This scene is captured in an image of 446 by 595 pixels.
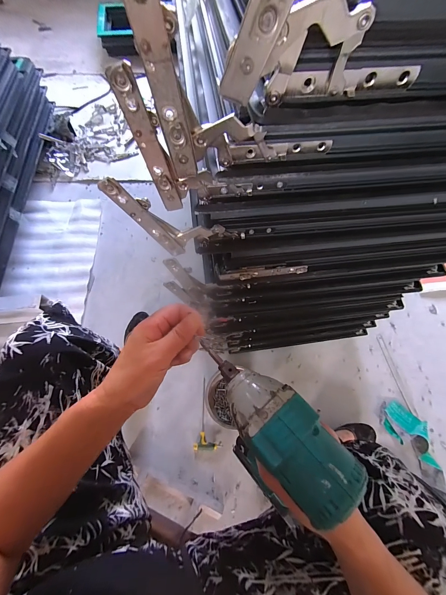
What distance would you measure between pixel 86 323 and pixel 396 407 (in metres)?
1.11

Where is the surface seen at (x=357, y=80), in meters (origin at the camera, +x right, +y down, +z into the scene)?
(0.091, -0.147, 0.170)

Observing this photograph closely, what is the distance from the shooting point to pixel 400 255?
431 millimetres

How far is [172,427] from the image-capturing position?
2.598 feet

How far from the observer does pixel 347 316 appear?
681 mm

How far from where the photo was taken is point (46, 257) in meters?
1.01

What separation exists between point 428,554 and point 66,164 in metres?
1.64

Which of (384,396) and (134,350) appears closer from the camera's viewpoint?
(134,350)

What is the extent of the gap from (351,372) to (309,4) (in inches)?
37.92

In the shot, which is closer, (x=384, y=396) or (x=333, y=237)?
(x=333, y=237)

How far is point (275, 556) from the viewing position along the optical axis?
1.120ft

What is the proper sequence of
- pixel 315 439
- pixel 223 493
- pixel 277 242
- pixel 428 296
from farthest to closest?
pixel 428 296, pixel 223 493, pixel 277 242, pixel 315 439

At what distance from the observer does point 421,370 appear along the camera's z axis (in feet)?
2.95

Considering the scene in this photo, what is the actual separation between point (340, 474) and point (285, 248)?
0.950ft

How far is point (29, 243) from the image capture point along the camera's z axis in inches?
40.15

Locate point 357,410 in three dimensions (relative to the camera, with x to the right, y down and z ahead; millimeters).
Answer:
(449, 378, 839)

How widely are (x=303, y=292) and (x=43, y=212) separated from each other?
1153 mm

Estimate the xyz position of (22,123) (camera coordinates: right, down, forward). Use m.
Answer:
(-0.816, -0.708, 1.025)

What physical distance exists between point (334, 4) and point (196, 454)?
35.53 inches

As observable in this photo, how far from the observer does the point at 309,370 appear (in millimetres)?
889

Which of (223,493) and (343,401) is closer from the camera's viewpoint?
(223,493)

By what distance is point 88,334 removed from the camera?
1.606ft

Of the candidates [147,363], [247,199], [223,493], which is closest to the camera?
[147,363]
